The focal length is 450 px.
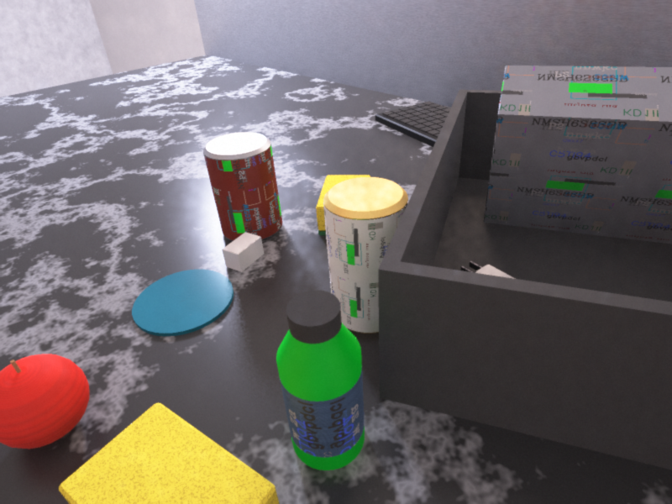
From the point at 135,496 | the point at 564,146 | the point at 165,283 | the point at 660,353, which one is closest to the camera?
the point at 660,353

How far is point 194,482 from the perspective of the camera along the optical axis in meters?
0.263

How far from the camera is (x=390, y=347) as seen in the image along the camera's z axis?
0.304m

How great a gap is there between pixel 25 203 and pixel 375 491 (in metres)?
0.643

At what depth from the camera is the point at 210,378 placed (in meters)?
0.363

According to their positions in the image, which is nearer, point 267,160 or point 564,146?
point 564,146

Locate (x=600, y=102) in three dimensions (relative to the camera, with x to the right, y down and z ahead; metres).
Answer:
(0.218, -0.124, 0.372)

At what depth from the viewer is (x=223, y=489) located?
10.19 inches

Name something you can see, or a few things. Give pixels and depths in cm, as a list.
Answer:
- coaster (182,302): 43.9 cm
- block (243,251): 47.4 cm
- can (244,185): 48.3 cm

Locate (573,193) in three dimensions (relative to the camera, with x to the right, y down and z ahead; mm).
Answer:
(235, -58, 447)

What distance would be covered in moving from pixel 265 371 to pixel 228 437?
61 mm

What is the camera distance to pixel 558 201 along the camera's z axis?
0.462 metres

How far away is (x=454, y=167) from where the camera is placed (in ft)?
1.805

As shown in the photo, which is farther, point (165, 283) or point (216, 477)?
point (165, 283)

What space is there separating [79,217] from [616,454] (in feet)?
2.096

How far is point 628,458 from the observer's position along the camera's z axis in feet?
0.942

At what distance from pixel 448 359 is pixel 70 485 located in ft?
0.791

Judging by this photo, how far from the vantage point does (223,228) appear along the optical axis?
52.8 centimetres
